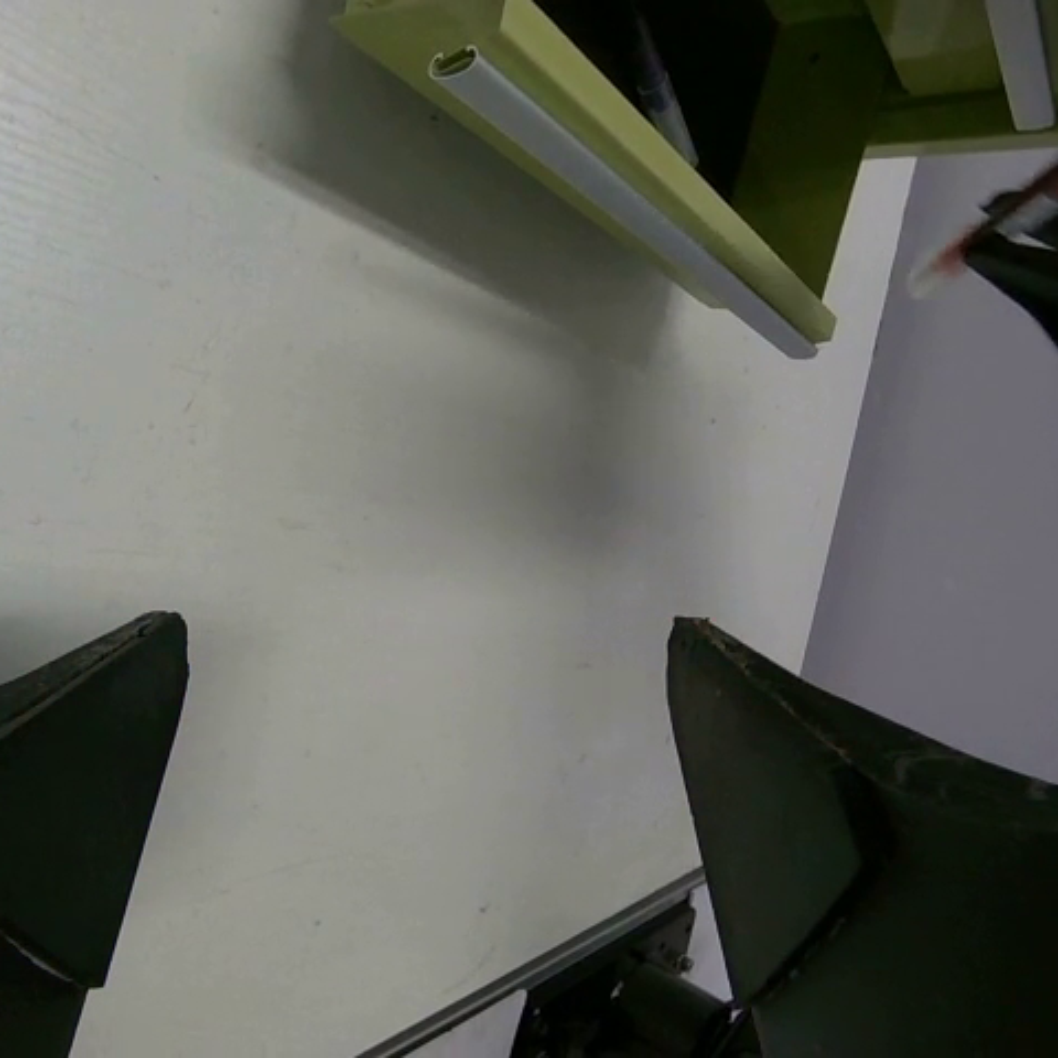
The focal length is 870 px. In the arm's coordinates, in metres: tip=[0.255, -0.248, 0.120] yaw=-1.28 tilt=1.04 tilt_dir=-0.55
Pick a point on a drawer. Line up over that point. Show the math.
Drawer: pixel (781, 93)
Going straight down, the gripper lands at: (95, 533)
Offset right in the picture ≈ 0.310 m
Offset up in the picture ≈ 0.143 m
Picture right, in the arm's axes = (cos(yaw), sin(yaw)) = (cos(-1.28), sin(-1.28)) = (0.287, -0.958)
Picture up, in the arm's axes = (-sin(yaw), cos(yaw)) = (0.958, 0.287)
Move = offset right * picture right + offset up * picture up = 0.310 * (0.287, -0.958) + 0.143 * (0.958, 0.287) = (0.226, -0.256) m
New position = tip + move = (0.255, -0.248) + (0.226, -0.256) = (0.481, -0.504) m
Distance to move = sqrt(0.226^2 + (-0.256)^2) = 0.341 m
Lined up to begin with (within 0.02 m)? 0.341 >= 0.02, so no
